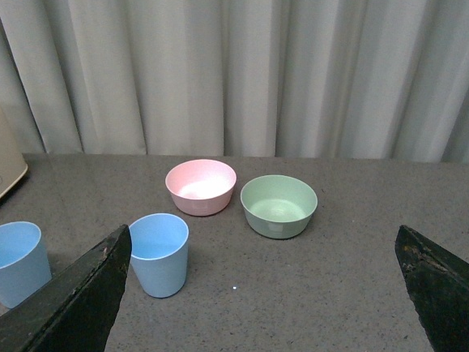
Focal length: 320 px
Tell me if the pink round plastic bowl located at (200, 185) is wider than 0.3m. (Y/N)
N.
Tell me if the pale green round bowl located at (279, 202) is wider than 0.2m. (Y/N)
N.
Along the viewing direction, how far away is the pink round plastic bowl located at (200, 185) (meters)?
~0.601m.
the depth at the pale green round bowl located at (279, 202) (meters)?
~0.555m.
